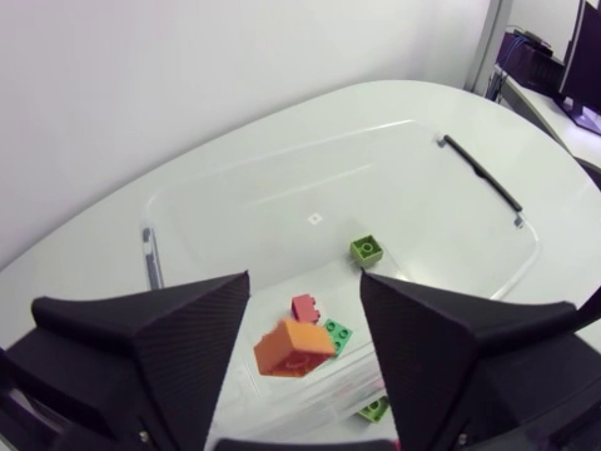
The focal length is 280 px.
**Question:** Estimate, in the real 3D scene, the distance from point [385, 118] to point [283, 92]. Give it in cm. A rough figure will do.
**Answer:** 23 cm

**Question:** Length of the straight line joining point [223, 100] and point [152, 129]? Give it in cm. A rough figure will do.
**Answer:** 15 cm

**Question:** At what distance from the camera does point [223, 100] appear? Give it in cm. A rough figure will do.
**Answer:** 49 cm

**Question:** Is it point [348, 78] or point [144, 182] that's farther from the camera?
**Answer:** Point [348, 78]

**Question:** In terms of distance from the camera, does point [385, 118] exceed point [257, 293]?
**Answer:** Yes

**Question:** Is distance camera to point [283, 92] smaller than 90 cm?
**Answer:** Yes

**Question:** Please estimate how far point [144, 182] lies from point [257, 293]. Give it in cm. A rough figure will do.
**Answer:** 29 cm

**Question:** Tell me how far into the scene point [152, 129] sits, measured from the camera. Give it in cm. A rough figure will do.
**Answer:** 42 cm

